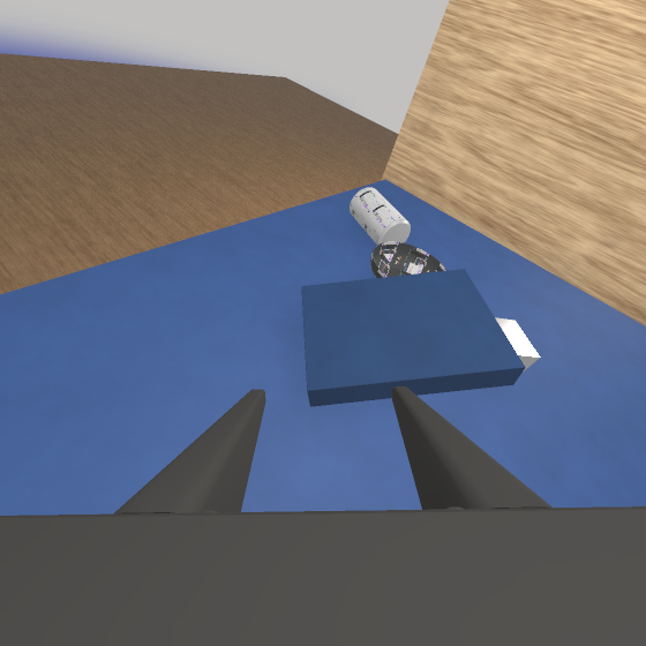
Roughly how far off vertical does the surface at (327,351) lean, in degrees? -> 72 deg
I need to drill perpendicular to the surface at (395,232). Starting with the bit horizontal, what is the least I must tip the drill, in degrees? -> 1 deg
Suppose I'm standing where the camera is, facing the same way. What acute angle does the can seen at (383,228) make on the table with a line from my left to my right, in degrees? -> 65 deg
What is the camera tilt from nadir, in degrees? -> 46 deg
